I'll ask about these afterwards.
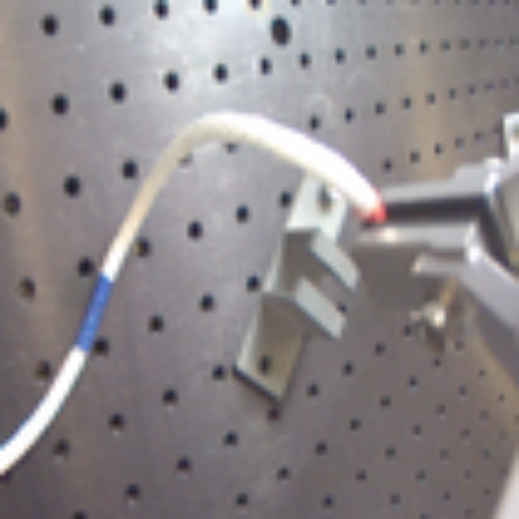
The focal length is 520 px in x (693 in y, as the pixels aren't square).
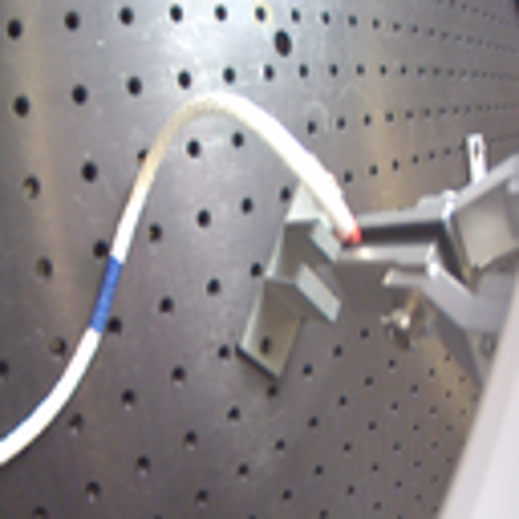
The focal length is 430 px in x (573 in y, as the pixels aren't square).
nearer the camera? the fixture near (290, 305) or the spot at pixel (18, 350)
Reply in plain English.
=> Between the fixture near (290, 305) and the spot at pixel (18, 350), the one closer to the camera is the spot at pixel (18, 350).
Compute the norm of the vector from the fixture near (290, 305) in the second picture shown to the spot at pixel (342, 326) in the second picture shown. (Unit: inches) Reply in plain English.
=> The vector from the fixture near (290, 305) in the second picture shown to the spot at pixel (342, 326) in the second picture shown has a length of 1.8 inches.
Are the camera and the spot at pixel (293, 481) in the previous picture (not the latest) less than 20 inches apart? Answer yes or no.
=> yes
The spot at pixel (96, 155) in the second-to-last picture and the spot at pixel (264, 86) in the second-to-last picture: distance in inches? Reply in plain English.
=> The spot at pixel (96, 155) in the second-to-last picture and the spot at pixel (264, 86) in the second-to-last picture are 3.2 inches apart.
